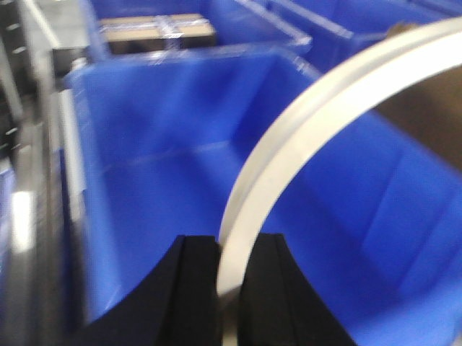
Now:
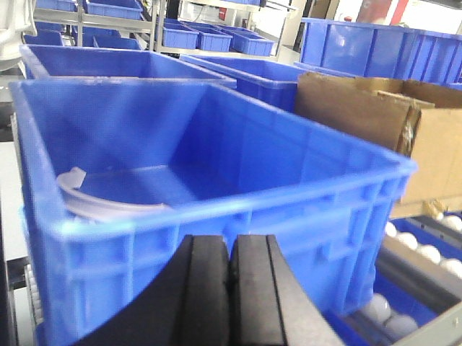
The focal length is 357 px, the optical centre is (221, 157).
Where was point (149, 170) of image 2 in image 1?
[209, 150]
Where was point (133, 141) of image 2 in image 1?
[194, 120]
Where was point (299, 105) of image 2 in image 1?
hidden
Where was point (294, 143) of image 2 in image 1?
[380, 160]
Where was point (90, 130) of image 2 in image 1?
[150, 113]
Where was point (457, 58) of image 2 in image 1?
out of view
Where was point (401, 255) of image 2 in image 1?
out of view
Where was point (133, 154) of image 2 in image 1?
[194, 133]
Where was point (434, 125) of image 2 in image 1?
out of view
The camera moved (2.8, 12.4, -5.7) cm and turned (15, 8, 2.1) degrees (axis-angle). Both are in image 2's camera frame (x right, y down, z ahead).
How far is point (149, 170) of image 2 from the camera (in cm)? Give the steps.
Match in image 1: (209, 150)
Lens distortion: small
Corrected for the turn = (209, 150) rotated by (-15, -8, -2.1) degrees = (159, 247)
Parallax in y = 247 - 170 = 77 px
Pixels from centre = 247 - 157 = 90 px
Depth = (focal length * move down - pixels from centre * move ahead) / parallax = (357 * 12.4 - 90 * (-5.7)) / 77 = (4426.8 - (-513)) / 77 = 4939.8 / 77 = 64.2 cm
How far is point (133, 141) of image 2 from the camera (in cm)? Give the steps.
Match in image 1: (194, 120)
Lens distortion: small
Corrected for the turn = (194, 120) rotated by (-15, -8, -2.1) degrees = (143, 216)
Parallax in y = 216 - 141 = 75 px
Pixels from centre = 216 - 157 = 59 px
Depth = (focal length * move down - pixels from centre * move ahead) / parallax = (357 * 12.4 - 59 * (-5.7)) / 75 = (4426.8 - (-336.3)) / 75 = 4763.1 / 75 = 63.5 cm
